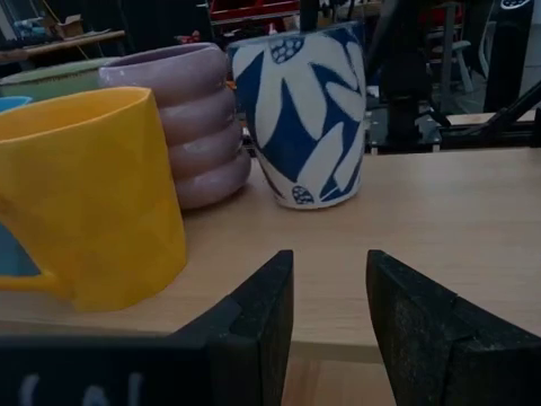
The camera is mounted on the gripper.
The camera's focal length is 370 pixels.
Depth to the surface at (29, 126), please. 20.5 cm
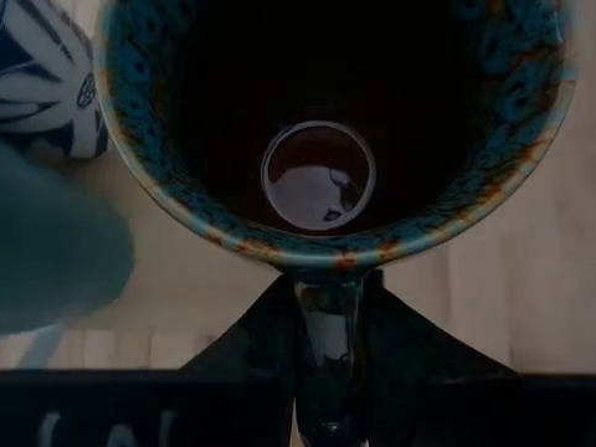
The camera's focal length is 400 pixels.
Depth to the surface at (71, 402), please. 3.4 cm
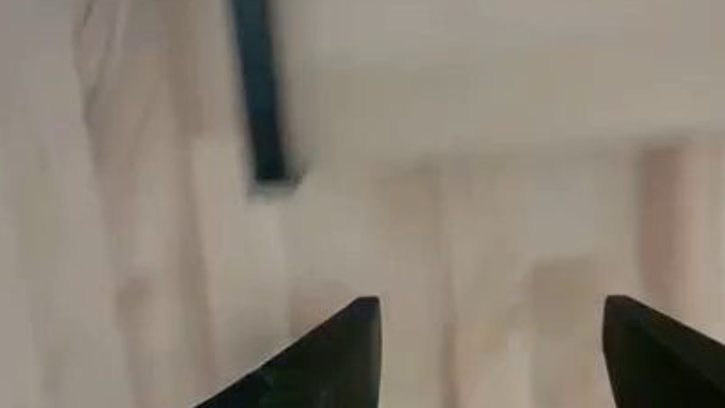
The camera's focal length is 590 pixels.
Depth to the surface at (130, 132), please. 32.9 cm
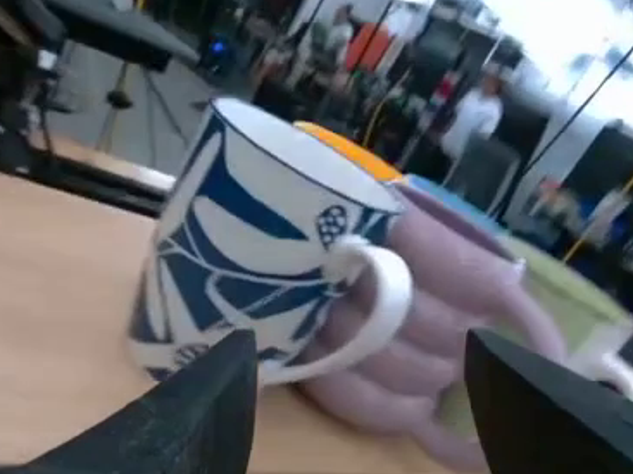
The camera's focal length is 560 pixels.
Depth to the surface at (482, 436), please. 9.6 cm
